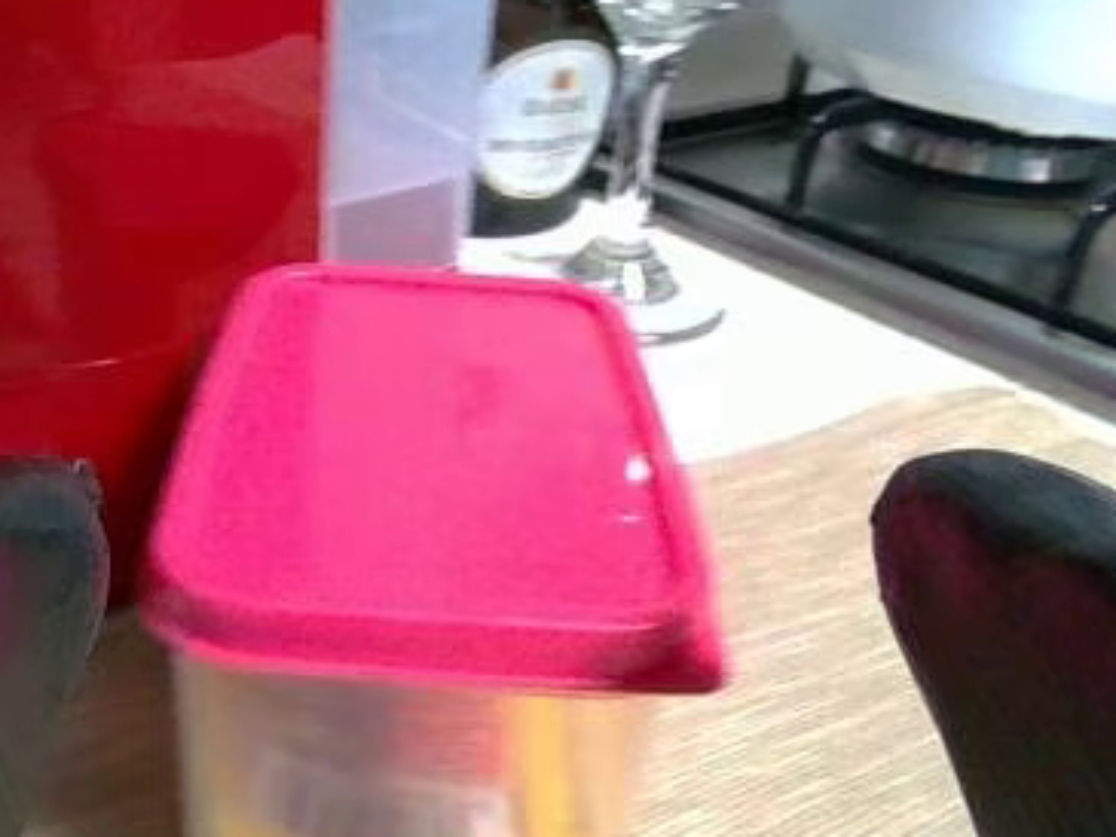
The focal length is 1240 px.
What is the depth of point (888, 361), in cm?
35.9
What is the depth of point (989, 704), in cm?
8.5
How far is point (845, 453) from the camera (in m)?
0.30
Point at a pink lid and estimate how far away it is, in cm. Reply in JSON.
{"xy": [429, 487], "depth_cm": 15.9}
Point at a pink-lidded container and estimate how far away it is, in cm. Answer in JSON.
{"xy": [429, 581], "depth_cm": 14.2}
